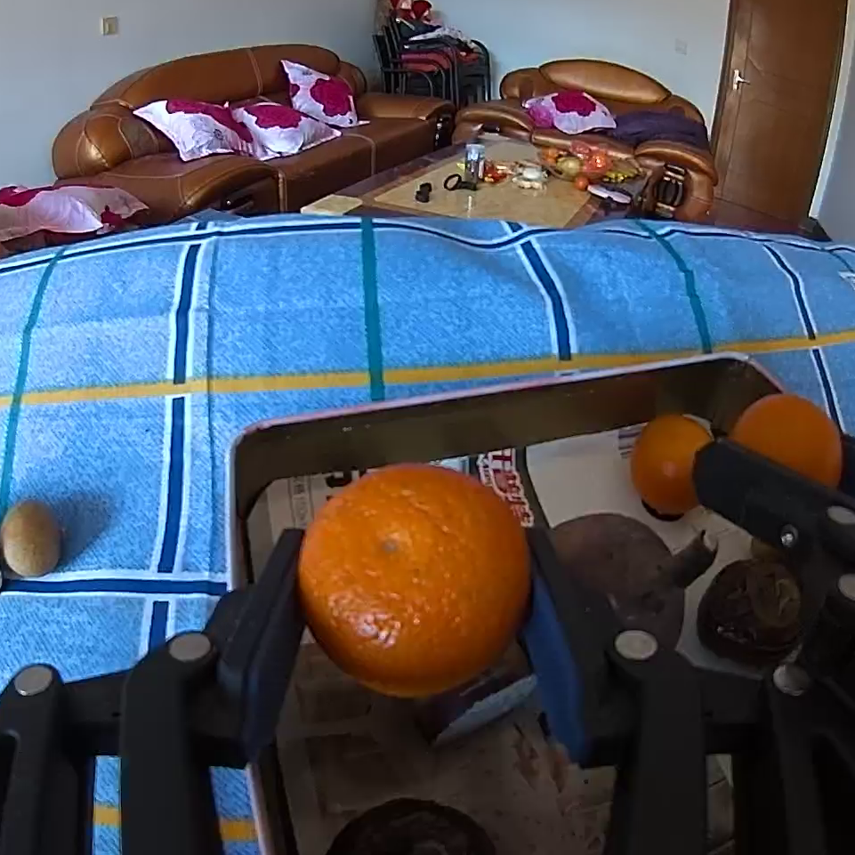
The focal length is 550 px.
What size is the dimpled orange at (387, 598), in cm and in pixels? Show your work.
Physical size ≈ 4.4 cm
Endpoints: (321, 647), (511, 508)
Apparent size = √((511 − 321)² + (647 − 508)²) = 235 px
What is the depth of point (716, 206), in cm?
327.7
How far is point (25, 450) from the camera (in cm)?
18.0
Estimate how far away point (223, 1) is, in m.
2.219
